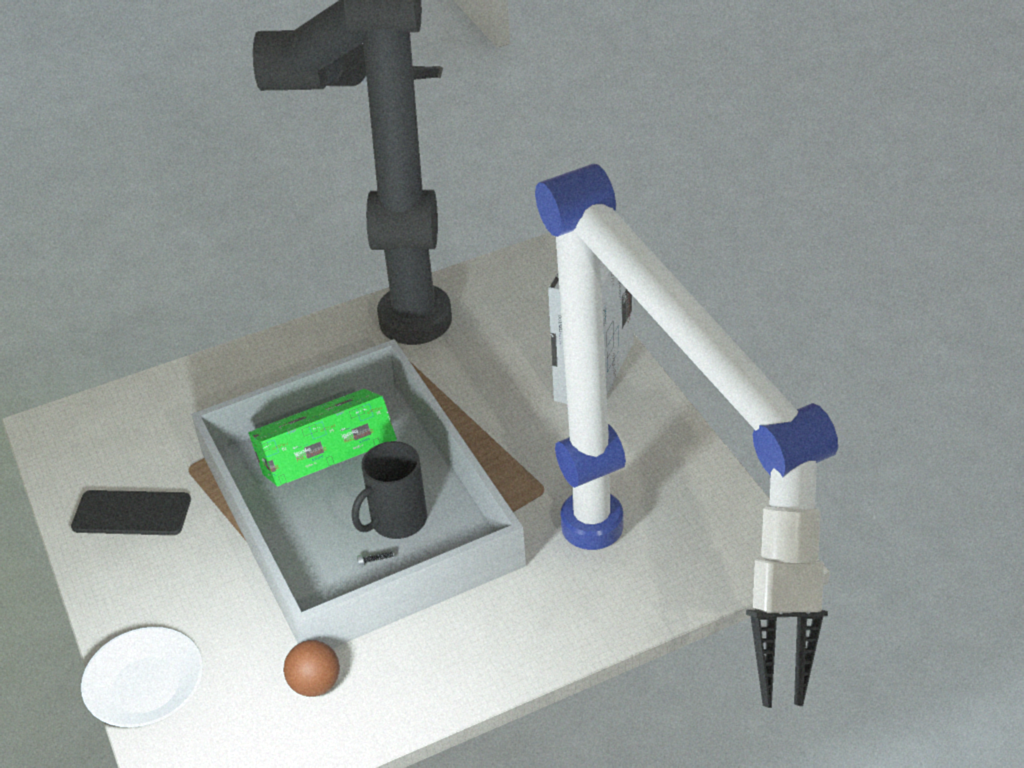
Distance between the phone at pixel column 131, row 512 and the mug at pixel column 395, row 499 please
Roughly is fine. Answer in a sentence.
It's about 0.4 m.

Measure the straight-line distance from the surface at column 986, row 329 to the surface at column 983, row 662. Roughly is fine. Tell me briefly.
Somewhere around 0.9 m.

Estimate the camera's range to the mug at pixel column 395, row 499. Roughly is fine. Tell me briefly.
Around 2.0 m.

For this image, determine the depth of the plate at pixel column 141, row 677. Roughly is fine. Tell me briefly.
Maybe 1.9 m.

